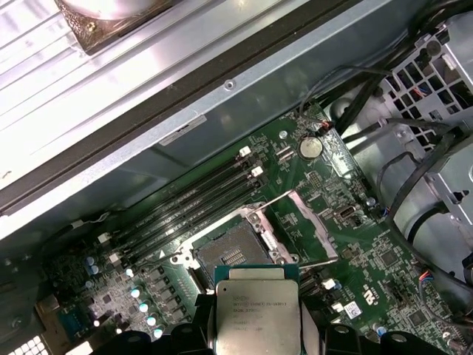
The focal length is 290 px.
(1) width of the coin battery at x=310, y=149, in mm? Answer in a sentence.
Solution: The estimated width of the coin battery at x=310, y=149 is 21 mm.
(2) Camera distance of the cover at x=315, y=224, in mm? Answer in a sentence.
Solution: The camera sees the cover at x=315, y=224 at a depth of 262 mm.
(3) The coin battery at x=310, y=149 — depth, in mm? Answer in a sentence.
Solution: In camera coordinates, the coin battery at x=310, y=149 has a depth of 267 mm.
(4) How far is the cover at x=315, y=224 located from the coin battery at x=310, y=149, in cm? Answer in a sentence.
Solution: Taking depth into account, the cover at x=315, y=224 and the coin battery at x=310, y=149 are 7 cm apart.
